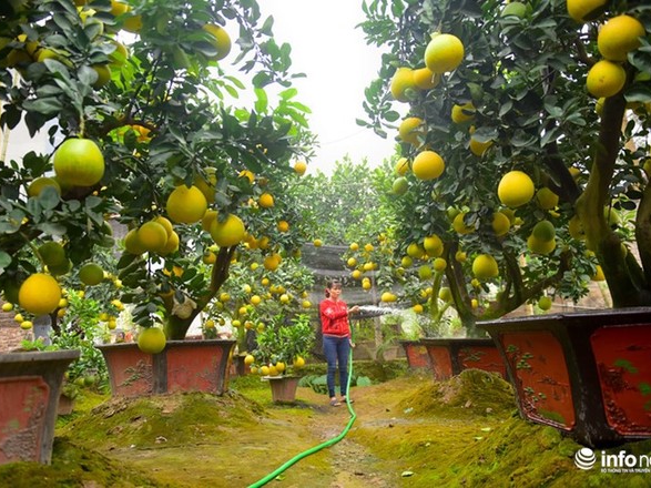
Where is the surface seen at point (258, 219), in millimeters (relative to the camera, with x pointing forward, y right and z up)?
(4336, -556, 208)

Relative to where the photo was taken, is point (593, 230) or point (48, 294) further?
point (593, 230)

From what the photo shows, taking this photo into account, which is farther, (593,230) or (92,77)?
(593,230)

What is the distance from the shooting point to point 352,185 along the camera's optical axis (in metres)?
13.6

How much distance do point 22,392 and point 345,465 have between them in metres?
1.88

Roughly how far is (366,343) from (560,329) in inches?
351

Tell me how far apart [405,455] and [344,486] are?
1.81 ft

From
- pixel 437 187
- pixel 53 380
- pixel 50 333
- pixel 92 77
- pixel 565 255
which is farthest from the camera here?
pixel 50 333

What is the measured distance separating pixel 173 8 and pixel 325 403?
219 inches

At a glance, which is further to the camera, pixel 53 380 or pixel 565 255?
pixel 565 255

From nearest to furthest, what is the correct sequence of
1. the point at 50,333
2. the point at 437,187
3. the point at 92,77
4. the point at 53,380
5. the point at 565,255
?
the point at 92,77 → the point at 53,380 → the point at 437,187 → the point at 565,255 → the point at 50,333

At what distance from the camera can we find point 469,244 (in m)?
2.68

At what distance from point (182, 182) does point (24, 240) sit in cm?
48

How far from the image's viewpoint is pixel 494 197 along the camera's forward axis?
2.27 m

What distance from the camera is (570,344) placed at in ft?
5.12

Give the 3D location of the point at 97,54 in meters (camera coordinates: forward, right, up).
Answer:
(1.40, -0.62, 0.51)

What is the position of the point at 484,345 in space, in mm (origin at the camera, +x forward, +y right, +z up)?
(4091, 1235, -791)

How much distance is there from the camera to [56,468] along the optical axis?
5.42 feet

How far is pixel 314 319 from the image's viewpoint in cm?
1048

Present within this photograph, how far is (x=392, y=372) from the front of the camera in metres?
8.58

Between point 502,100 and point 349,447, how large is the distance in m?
2.54

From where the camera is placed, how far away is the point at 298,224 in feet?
17.1

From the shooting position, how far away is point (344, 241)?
12.0 meters
